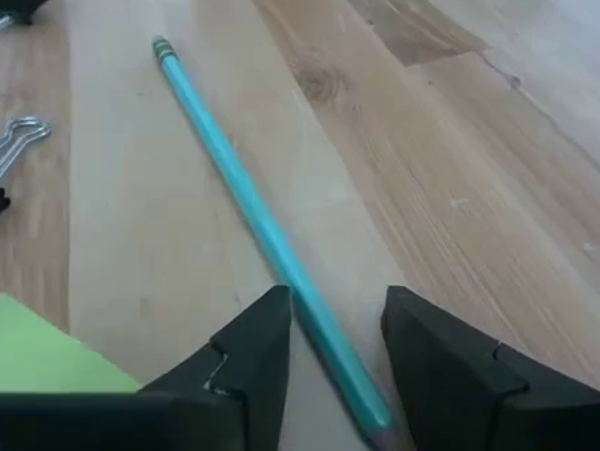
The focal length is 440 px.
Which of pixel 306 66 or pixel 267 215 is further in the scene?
pixel 306 66

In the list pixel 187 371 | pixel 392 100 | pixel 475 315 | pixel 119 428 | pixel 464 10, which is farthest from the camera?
pixel 464 10

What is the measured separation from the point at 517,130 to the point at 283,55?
94 mm

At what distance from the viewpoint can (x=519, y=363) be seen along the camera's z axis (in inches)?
2.66

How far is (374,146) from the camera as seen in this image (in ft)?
0.484

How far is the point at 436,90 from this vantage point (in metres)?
0.166

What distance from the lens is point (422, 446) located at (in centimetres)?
8.5

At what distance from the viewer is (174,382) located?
0.062 metres

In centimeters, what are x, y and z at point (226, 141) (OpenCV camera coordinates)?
(-2.5, -2.8, 14.8)

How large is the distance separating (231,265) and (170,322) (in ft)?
0.074

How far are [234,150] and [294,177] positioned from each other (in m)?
0.025

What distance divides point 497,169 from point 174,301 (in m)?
0.106

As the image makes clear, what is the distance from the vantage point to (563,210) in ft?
0.425

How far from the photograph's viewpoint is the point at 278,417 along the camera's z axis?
8.5cm

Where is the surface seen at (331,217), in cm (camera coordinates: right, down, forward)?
(0.9, -0.2, 13.0)

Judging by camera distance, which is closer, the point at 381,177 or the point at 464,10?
the point at 381,177

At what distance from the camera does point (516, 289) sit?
0.372ft

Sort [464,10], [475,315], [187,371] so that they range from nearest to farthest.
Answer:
[187,371]
[475,315]
[464,10]

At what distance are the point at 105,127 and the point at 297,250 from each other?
9.0 cm

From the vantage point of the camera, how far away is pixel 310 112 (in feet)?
0.524

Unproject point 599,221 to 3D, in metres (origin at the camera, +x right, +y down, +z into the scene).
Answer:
(0.087, -0.001, 0.127)

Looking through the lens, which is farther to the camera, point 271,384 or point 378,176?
point 378,176

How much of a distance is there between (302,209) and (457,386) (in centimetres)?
7.5
